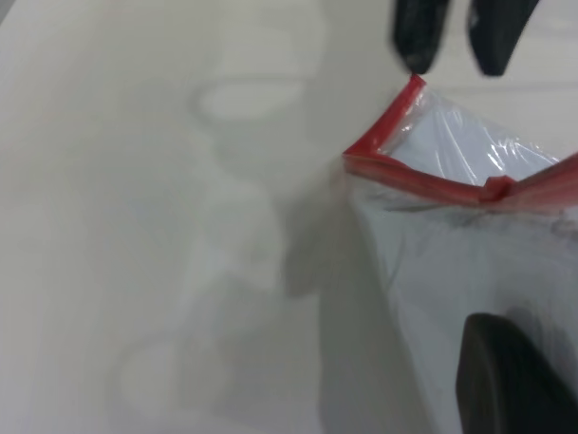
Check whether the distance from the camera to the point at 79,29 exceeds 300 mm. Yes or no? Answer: Yes
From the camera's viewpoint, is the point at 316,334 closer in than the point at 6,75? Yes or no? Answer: Yes
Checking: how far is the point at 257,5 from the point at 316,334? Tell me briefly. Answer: Approximately 242 mm.
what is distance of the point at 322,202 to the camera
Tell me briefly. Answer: The depth is 316 mm.
